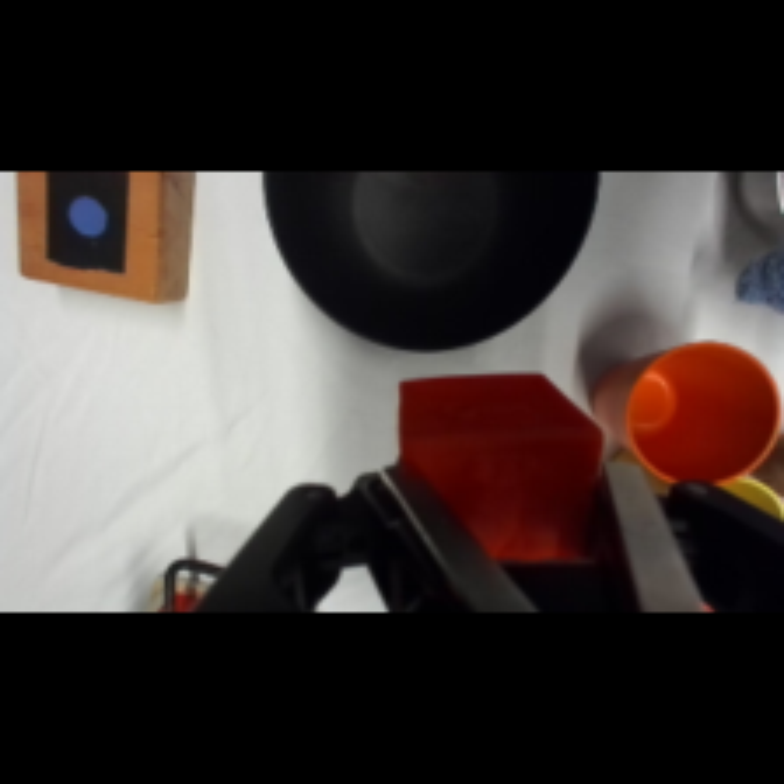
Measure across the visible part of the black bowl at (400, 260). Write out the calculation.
Real span: about 15.9 cm
Edge pixels: (285, 260), (572, 260)
Span in pixels = 572 - 285 = 287 px
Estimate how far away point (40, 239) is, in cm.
25.9
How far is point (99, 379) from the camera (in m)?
0.320
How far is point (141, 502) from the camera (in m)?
0.347
